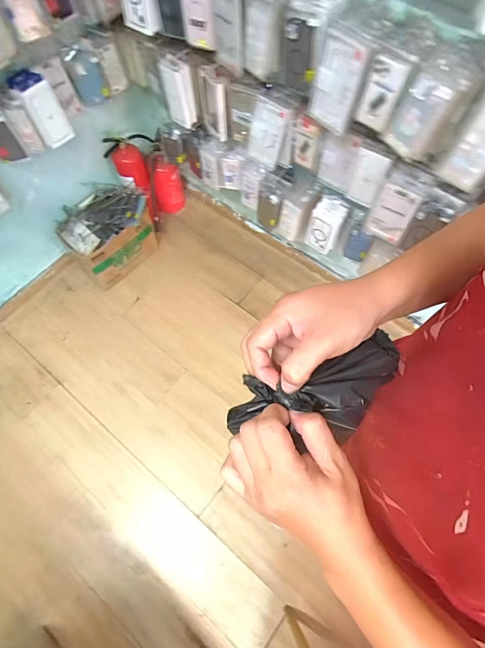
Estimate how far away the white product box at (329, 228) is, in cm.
122.8
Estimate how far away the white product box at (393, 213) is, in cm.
97.2
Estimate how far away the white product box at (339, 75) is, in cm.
81.6
